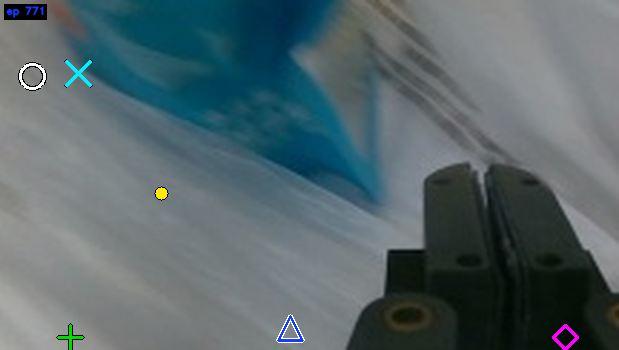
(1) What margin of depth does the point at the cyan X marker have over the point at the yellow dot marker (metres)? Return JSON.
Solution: {"result_m": 0.028}
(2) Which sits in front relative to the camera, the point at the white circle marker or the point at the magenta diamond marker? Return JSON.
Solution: {"result": "point at the magenta diamond marker"}
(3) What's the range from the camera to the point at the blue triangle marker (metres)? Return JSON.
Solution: {"result_m": 0.140}
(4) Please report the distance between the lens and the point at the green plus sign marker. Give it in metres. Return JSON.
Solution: {"result_m": 0.152}
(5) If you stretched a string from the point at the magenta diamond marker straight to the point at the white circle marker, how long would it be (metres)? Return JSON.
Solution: {"result_m": 0.176}
